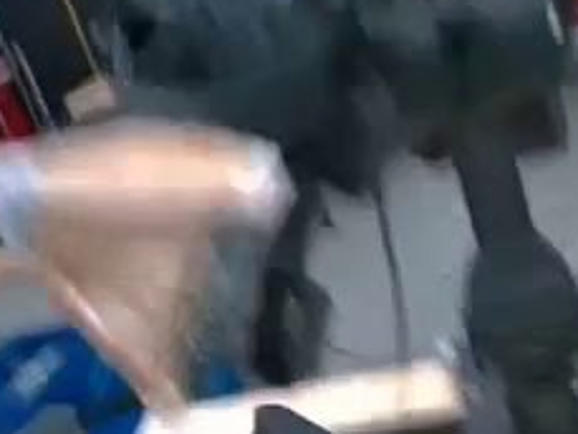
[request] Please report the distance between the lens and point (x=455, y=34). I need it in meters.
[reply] Roughly 0.273m.
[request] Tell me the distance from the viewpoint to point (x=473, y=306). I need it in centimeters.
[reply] Roughly 63.4cm.
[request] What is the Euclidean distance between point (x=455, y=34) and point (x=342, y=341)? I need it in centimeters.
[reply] Roughly 261.1cm.
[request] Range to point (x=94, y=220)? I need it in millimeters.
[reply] Roughly 171mm.
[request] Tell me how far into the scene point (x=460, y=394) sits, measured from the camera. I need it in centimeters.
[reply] Roughly 77.9cm.
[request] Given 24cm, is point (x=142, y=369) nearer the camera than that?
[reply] Yes.
